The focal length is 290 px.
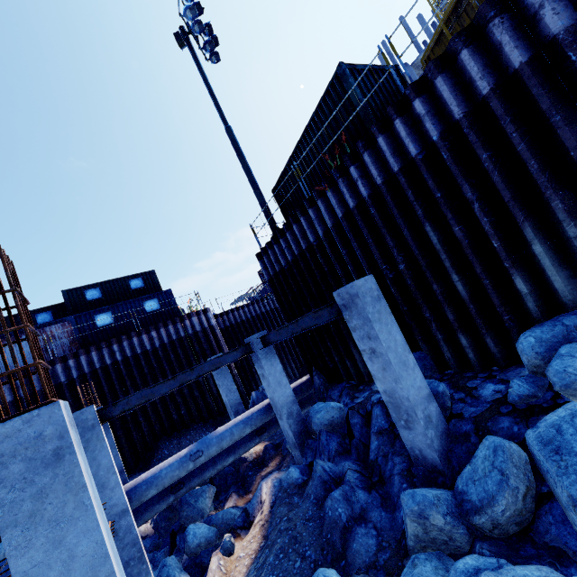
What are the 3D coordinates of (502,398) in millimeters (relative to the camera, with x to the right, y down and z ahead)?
(3798, 1943, 5117)

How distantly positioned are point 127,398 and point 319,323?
17.5ft

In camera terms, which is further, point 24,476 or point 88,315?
point 88,315

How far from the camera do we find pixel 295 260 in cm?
1056

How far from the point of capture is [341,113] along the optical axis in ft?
28.2

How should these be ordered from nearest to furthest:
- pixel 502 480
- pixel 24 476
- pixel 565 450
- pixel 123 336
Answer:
pixel 24 476 → pixel 565 450 → pixel 502 480 → pixel 123 336

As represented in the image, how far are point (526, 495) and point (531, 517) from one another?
0.30 meters

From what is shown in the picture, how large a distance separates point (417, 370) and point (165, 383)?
647 centimetres

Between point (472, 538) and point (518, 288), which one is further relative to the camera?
point (518, 288)

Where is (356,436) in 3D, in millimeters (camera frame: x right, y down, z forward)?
(1752, 3817, 7426)

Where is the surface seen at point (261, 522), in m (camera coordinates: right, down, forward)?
(-0.68, 6.01, 7.41)

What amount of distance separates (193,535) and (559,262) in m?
10.6

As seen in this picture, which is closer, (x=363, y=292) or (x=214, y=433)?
(x=363, y=292)

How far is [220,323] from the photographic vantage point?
76.1 ft

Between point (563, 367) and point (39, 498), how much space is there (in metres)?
6.42

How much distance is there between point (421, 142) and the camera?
613 cm

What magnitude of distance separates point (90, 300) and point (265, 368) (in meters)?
17.2

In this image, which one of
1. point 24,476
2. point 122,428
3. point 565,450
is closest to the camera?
point 24,476

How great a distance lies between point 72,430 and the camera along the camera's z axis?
2.95 metres

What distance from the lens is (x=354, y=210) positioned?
779 cm

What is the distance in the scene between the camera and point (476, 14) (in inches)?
191

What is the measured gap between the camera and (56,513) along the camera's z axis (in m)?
2.54

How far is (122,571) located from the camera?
2941 mm
